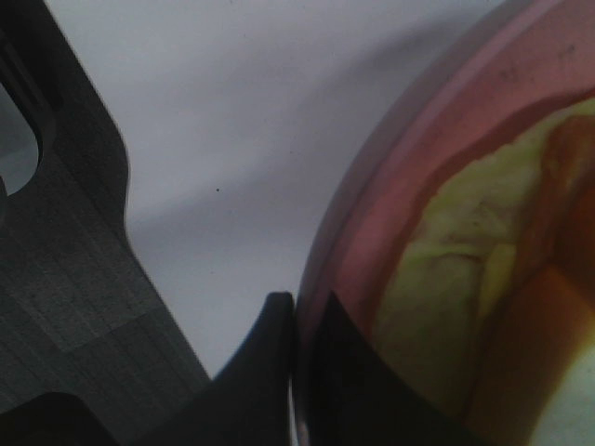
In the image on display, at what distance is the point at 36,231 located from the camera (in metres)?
1.121

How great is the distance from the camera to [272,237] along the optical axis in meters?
0.264

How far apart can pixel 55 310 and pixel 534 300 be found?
4.306 ft

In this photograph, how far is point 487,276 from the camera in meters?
0.128

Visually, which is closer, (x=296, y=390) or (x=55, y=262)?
(x=296, y=390)

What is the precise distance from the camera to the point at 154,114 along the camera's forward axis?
22.2 centimetres

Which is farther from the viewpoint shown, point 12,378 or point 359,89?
point 12,378

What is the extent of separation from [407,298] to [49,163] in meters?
1.122

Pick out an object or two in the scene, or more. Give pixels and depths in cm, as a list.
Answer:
- sandwich (465,280): 12.7 cm

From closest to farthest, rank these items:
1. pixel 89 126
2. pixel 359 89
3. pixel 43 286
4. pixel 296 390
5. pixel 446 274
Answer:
pixel 296 390 → pixel 446 274 → pixel 359 89 → pixel 89 126 → pixel 43 286

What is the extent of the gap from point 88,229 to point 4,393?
54.6cm

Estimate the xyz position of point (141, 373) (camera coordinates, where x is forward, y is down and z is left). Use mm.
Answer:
(1365, 492, 453)

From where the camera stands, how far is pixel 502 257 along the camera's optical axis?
127 millimetres

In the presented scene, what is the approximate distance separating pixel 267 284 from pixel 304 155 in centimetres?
8.1

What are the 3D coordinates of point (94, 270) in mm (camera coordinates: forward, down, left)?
(1202, 171, 521)

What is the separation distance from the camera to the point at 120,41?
20.6 cm

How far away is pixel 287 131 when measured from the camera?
24.3 cm

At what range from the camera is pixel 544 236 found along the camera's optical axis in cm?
12.7
